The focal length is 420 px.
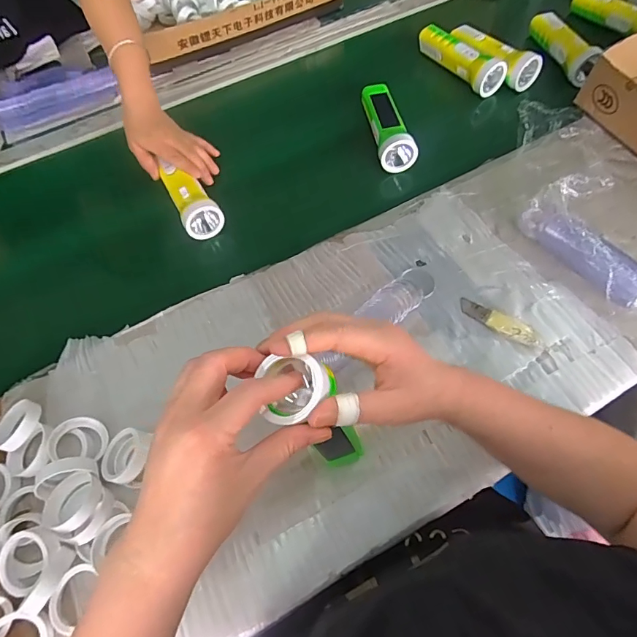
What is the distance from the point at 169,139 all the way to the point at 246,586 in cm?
53.0

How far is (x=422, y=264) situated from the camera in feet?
1.719

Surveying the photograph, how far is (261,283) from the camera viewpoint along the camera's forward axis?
517 millimetres

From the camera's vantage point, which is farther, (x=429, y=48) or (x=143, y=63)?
(x=429, y=48)

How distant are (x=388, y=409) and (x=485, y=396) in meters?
0.092

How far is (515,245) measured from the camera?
0.525 m

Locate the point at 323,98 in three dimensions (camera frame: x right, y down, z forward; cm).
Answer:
(0.8, -36.6, 69.9)

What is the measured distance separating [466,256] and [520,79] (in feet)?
0.985

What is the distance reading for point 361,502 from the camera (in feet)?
1.313

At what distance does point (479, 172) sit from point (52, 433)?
59.6cm

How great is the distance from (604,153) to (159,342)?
614mm

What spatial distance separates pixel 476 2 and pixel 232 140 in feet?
1.581

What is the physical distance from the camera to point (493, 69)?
59.5 cm

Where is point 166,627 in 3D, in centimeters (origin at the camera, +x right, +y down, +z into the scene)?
(-8.4, 17.2, 23.2)

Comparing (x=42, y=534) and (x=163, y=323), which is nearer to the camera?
(x=42, y=534)

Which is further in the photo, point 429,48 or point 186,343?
point 429,48

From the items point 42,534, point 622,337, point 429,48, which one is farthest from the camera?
point 429,48

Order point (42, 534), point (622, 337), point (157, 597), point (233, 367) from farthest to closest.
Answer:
1. point (622, 337)
2. point (42, 534)
3. point (233, 367)
4. point (157, 597)

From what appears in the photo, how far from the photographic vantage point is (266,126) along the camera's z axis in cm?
70.6

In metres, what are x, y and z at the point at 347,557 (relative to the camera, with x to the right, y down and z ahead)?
(0.026, 0.217, 0.381)

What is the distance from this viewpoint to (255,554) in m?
0.382

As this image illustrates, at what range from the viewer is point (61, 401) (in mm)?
460

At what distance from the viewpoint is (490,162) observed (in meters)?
0.572
